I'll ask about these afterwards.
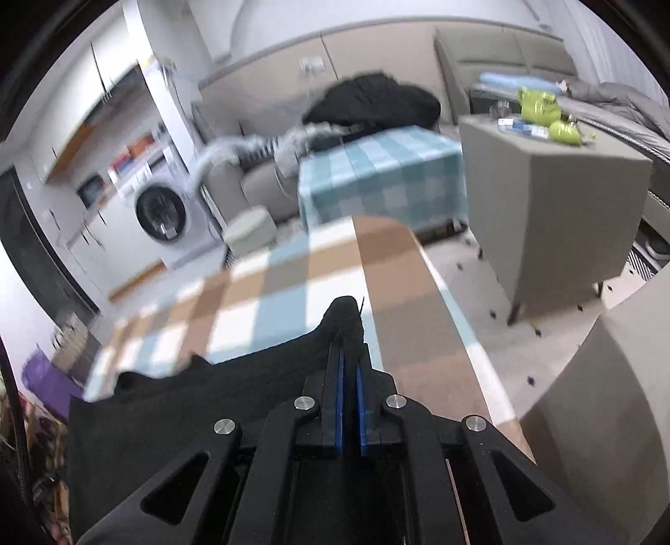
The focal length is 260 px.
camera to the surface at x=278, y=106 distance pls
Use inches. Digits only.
73.3
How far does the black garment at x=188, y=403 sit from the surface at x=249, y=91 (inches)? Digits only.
102.9
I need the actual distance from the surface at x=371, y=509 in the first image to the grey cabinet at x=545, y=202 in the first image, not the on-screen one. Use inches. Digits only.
19.3
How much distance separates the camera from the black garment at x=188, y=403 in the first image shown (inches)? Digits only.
7.8
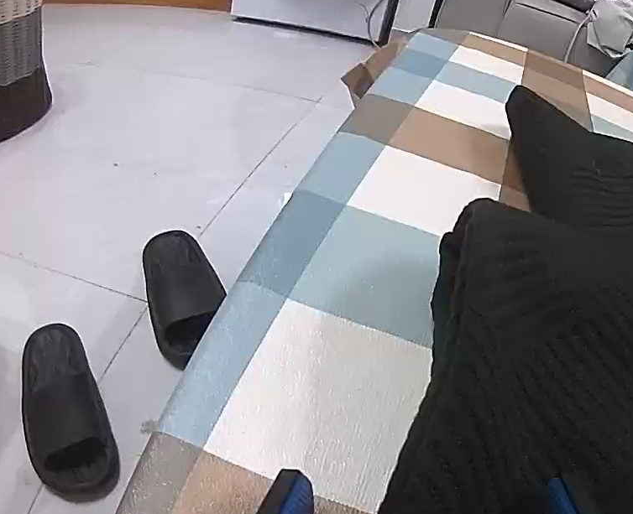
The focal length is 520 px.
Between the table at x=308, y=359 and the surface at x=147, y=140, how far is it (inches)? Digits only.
52.7
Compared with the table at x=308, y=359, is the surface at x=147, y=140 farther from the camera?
yep
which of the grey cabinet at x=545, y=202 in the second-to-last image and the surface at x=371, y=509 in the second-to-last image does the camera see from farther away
grey cabinet at x=545, y=202 in the second-to-last image
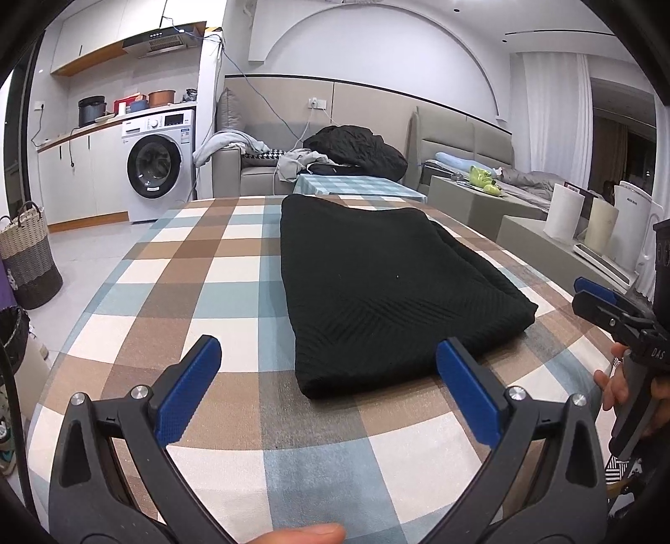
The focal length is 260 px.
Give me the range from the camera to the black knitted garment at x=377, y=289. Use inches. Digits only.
10.6
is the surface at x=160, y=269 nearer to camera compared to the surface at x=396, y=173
yep
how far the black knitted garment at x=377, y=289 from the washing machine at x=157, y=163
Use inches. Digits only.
92.6
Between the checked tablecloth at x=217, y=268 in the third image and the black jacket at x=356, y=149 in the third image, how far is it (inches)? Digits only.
80.5
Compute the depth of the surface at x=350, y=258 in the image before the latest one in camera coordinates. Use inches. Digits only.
9.2
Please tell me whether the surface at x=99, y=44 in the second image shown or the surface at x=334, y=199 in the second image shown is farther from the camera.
surface at x=99, y=44 in the second image shown
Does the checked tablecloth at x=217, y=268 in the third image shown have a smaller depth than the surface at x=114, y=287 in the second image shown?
yep
